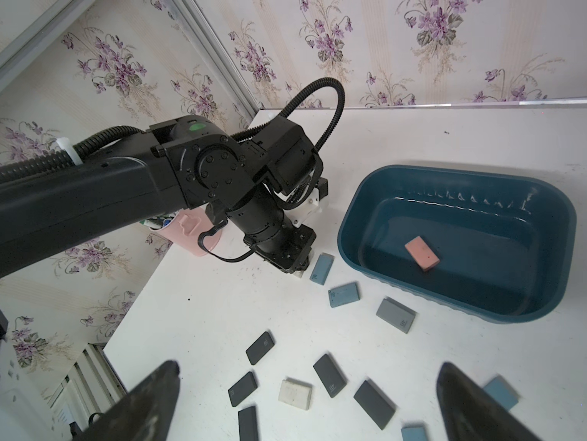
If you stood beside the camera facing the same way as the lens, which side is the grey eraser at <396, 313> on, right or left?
Right.

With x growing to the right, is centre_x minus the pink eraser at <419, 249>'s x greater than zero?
No.

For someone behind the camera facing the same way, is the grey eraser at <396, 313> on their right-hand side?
Yes.

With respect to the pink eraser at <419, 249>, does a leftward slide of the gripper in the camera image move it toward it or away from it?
Away from it.

